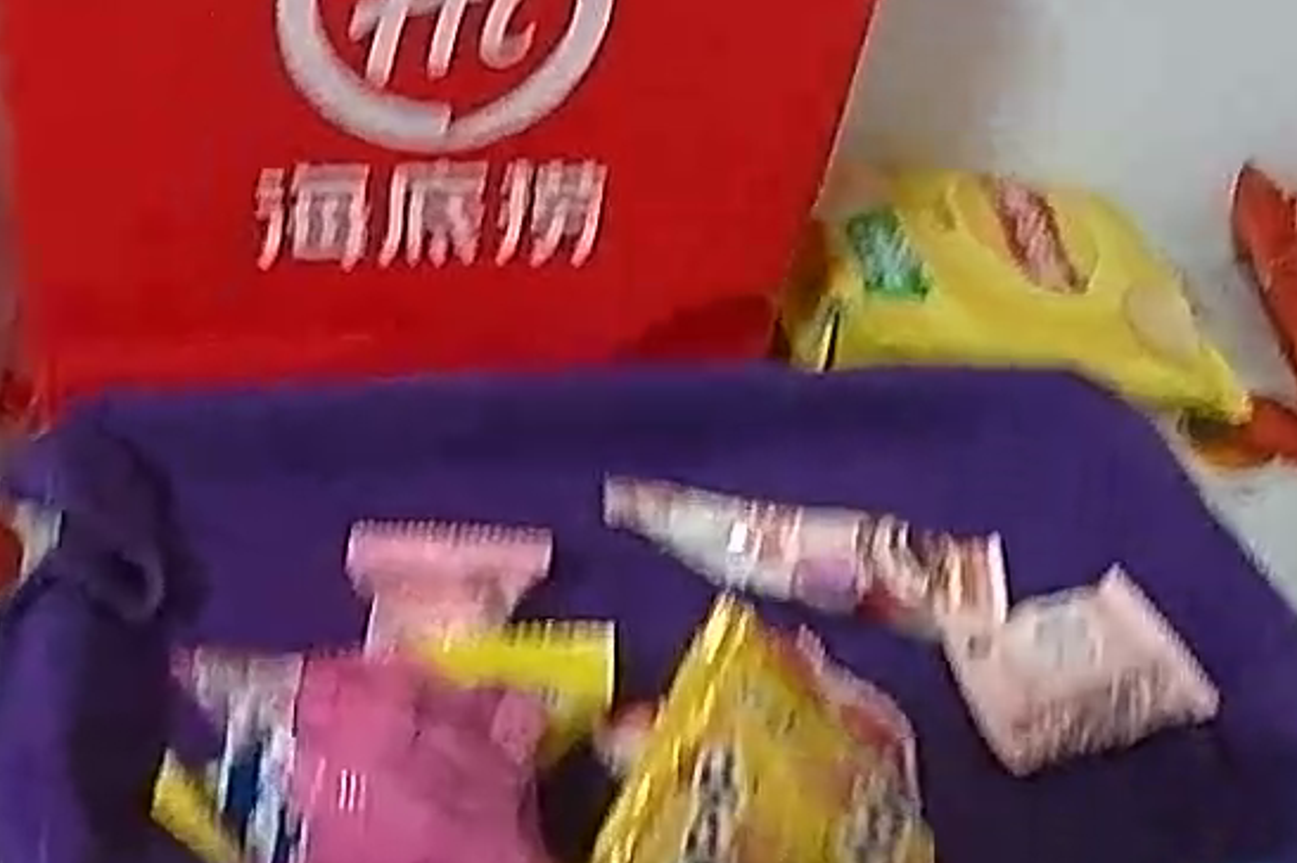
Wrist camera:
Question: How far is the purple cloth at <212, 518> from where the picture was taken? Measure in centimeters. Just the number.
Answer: 40.2

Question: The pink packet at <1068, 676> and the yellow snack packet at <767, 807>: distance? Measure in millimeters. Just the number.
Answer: 131

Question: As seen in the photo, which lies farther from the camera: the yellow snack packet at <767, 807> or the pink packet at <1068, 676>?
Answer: pink packet

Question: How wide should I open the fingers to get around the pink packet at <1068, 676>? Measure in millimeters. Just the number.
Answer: 47

